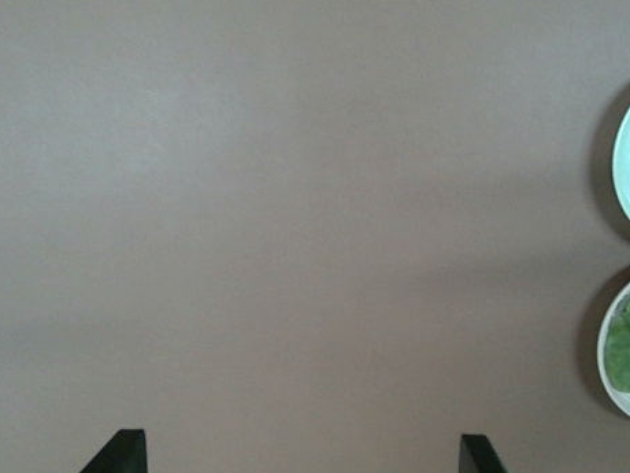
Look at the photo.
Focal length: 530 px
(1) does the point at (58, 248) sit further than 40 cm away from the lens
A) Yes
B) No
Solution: A
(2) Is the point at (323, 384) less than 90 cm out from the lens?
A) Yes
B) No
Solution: A
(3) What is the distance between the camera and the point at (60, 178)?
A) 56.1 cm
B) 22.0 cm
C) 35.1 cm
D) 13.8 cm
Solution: A
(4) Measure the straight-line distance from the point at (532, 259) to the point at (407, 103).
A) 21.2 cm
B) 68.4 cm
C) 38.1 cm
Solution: A
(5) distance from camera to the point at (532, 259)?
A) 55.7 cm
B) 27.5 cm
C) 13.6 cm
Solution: A
